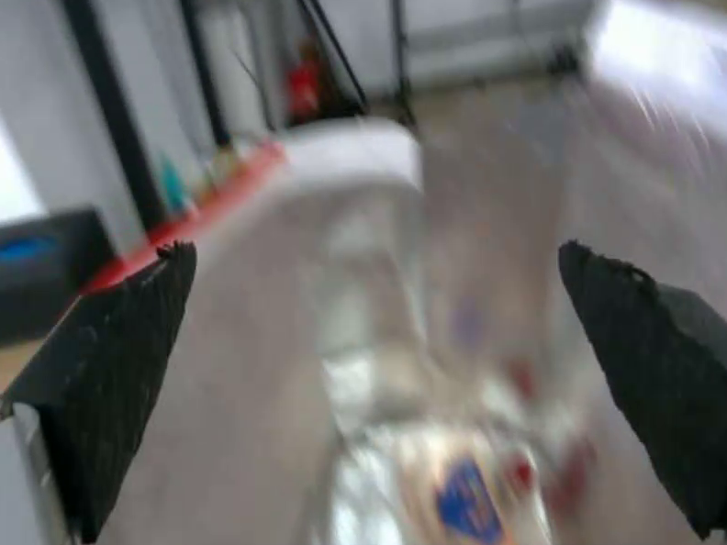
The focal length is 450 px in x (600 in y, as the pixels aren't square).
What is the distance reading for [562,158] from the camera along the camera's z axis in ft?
0.98

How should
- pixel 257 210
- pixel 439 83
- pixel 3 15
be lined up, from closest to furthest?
pixel 257 210 < pixel 3 15 < pixel 439 83

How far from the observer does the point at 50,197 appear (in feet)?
2.43

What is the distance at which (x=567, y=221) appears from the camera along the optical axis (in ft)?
1.02

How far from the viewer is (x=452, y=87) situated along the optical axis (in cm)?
265.9

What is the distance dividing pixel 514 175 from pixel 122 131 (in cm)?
73.2

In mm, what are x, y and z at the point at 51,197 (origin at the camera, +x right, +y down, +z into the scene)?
(-536, -97, 744)

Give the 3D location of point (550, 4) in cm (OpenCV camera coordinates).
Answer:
(115.3, -124.7, 278.1)

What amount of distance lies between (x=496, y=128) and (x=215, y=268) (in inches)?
7.63

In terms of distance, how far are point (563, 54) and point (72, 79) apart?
8.876 feet

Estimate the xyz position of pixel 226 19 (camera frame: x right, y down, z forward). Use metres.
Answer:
(-0.532, -0.736, 1.698)

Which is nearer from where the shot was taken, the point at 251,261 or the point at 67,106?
the point at 251,261

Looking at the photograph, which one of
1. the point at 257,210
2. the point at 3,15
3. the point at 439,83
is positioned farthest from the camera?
the point at 439,83

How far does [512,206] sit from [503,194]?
0.01 metres

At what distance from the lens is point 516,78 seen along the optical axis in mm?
2640

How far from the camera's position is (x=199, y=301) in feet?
0.89

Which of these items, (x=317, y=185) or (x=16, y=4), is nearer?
(x=317, y=185)

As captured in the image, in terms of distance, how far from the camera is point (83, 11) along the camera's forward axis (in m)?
0.68

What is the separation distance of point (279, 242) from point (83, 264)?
520mm

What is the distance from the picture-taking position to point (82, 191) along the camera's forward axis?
0.82m

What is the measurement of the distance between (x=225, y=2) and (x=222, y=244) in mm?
1685

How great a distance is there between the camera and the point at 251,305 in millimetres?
300

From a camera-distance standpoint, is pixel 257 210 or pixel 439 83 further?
pixel 439 83
